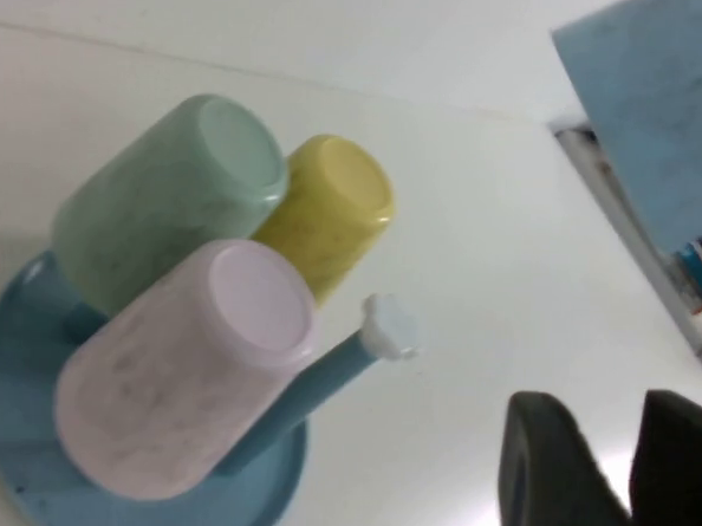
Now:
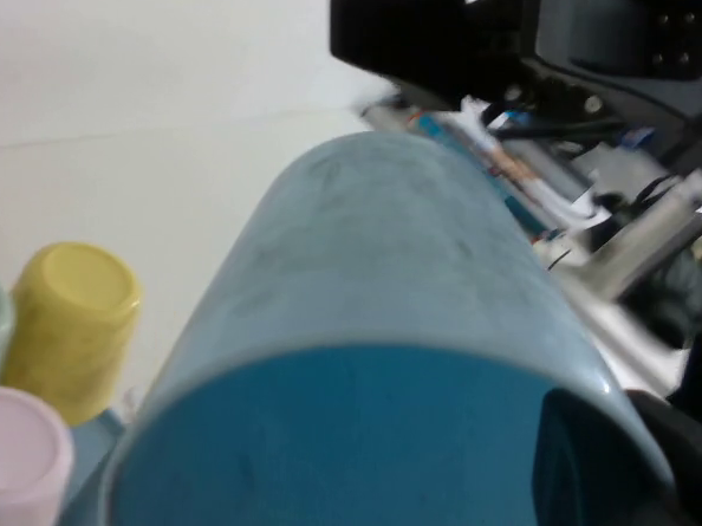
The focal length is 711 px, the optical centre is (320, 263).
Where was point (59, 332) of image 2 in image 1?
[315, 221]
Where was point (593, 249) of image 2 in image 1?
out of view
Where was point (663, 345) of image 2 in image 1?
out of view
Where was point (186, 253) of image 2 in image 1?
hidden
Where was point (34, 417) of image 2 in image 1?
[295, 287]
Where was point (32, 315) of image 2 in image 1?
[295, 195]
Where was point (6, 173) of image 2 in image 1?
hidden
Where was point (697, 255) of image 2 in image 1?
out of view
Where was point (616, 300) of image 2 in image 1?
out of view
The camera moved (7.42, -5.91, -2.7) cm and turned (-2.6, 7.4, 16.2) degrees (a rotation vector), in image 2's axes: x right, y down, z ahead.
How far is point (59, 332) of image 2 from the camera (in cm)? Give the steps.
In image 1: (315, 221)
Lens distortion: small
With the camera's turn undone = (315, 221) rotated by (2.6, -7.4, -16.2) degrees = (207, 204)
Parallax in x = 207 - 59 = 148 px
Pixels from centre = 207 - 320 = -113 px
Depth = (focal length * move right - pixels from centre * move ahead) / parallax = (711 * 7.42 - (-113) * (-2.7)) / 148 = (5275.62 - 305.1) / 148 = 4970.52 / 148 = 33.6 cm
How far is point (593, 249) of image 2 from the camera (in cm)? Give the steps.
In image 1: out of view, so can't triangulate
Estimated depth ≈ 110.0 cm
